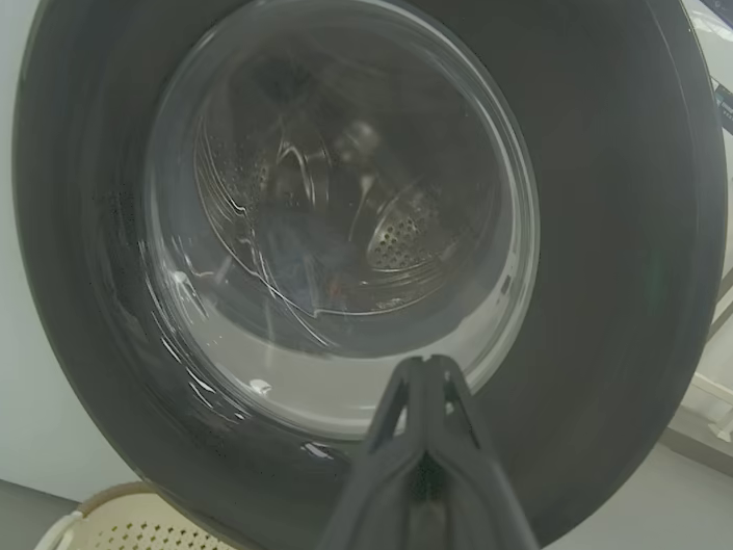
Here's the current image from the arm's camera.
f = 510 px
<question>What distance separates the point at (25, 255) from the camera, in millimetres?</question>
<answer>411 millimetres</answer>
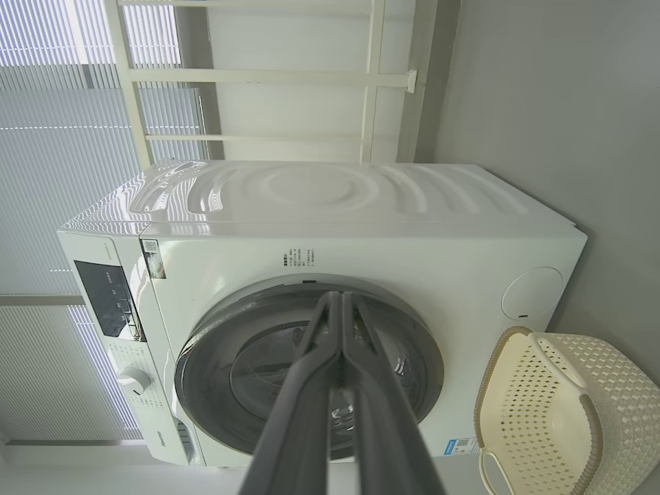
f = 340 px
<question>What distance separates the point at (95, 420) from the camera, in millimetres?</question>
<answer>1944 millimetres</answer>
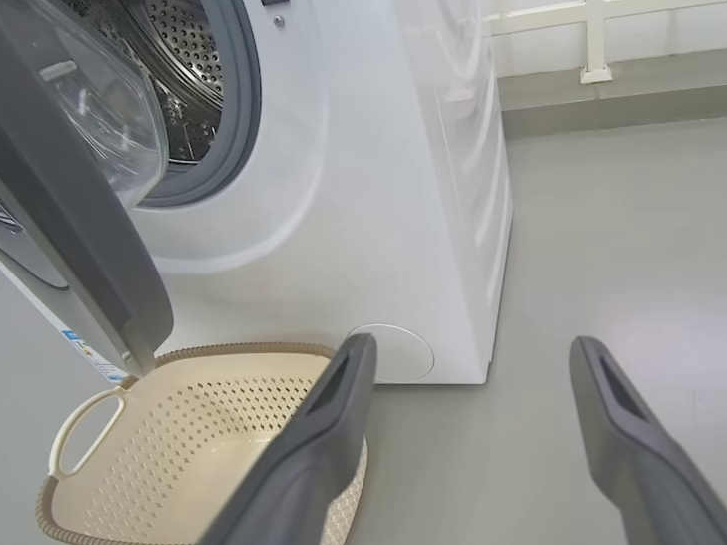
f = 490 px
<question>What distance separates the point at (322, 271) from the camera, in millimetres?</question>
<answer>507 millimetres</answer>
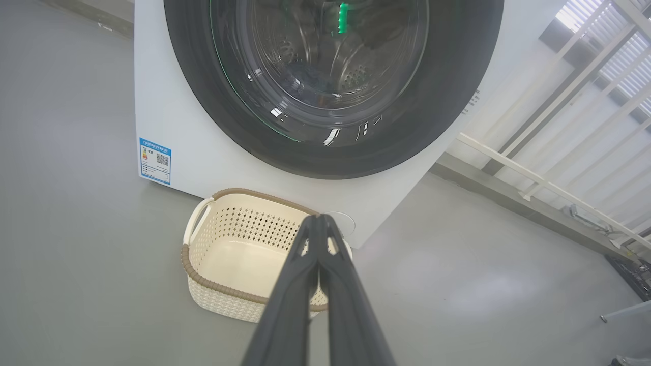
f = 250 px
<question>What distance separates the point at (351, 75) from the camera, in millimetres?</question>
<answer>432 millimetres</answer>
